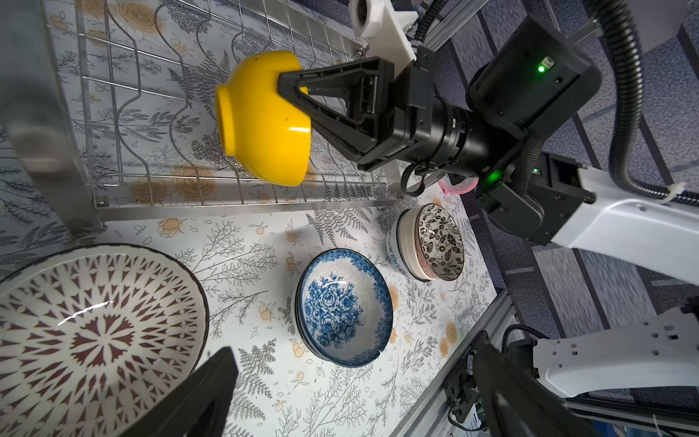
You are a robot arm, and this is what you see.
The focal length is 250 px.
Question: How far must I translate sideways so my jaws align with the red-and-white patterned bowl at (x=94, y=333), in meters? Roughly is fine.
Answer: 0.19 m to the left

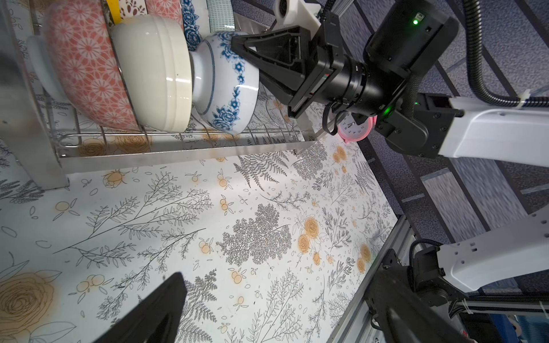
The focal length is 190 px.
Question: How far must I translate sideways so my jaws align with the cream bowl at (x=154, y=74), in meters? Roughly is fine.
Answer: 0.11 m to the left

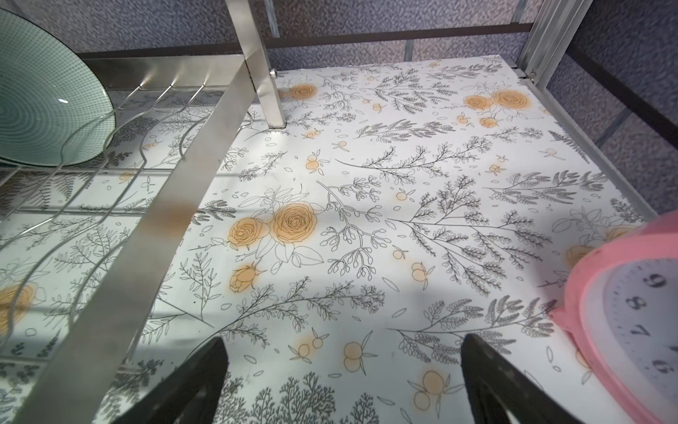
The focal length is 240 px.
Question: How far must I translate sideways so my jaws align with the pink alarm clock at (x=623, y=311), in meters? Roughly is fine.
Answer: 0.14 m to the right

